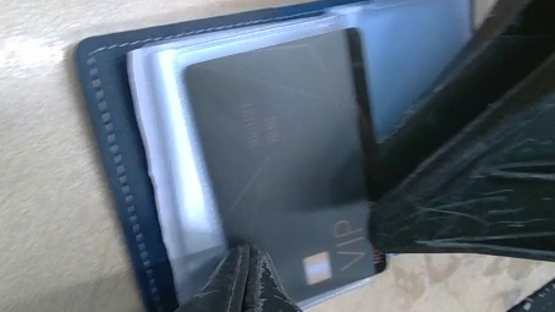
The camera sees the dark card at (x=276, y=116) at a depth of 0.14 m.
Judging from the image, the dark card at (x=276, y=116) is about 0.08 m long.
